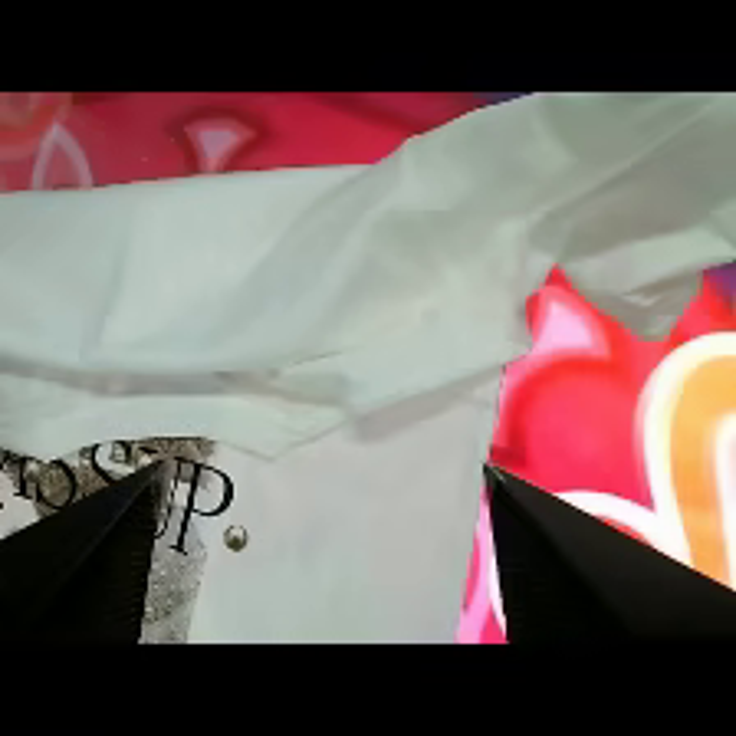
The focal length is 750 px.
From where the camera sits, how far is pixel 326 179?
0.41 m

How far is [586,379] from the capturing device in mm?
365

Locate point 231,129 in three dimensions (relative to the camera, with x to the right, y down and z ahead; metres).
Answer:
(-0.053, -0.167, 0.450)

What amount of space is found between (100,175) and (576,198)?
0.29 metres

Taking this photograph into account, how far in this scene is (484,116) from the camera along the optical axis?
0.35 meters

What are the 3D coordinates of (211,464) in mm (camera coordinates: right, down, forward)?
(-62, 33, 437)

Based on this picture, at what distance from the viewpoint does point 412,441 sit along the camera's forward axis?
396 mm

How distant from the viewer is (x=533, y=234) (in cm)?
36.5

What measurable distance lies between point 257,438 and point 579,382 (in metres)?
0.17

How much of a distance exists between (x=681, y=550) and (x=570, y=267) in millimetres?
142

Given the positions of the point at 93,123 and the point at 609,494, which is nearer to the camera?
the point at 609,494

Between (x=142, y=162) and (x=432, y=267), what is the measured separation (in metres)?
0.21

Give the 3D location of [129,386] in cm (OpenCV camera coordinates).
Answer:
(-11.2, -1.3, 44.3)

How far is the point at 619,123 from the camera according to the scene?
1.095 ft

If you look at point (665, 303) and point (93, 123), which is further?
point (93, 123)

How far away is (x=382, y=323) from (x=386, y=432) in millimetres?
58

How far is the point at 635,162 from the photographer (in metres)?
0.34

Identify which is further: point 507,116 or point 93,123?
point 93,123

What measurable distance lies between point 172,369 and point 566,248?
22.1cm

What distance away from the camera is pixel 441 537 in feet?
1.27

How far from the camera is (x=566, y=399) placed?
1.204 ft
